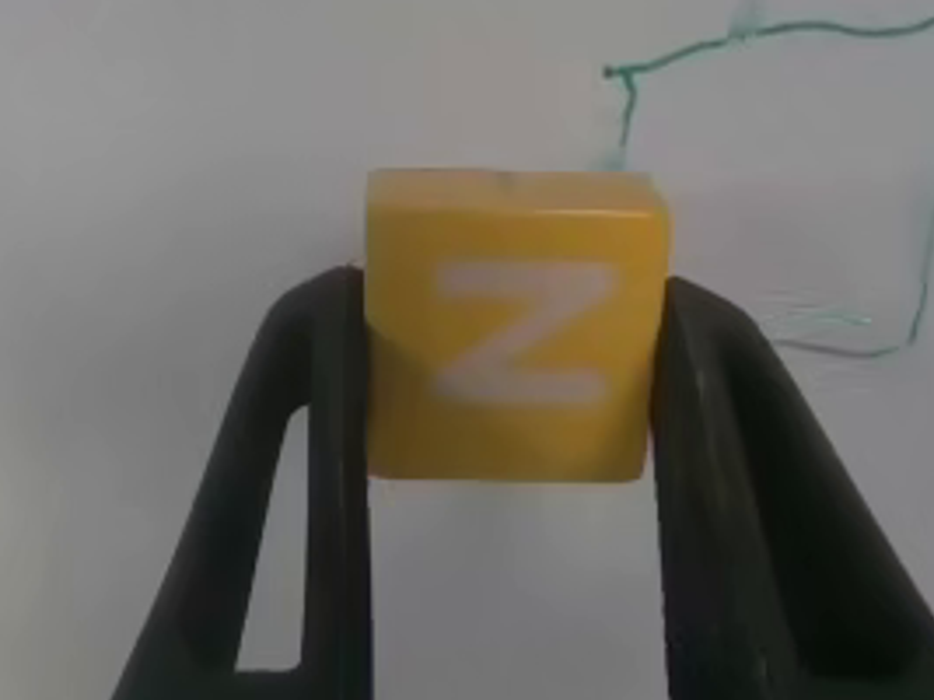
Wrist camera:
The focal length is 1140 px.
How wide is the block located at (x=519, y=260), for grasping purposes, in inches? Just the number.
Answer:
1
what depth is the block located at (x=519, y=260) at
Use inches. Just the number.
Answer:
4
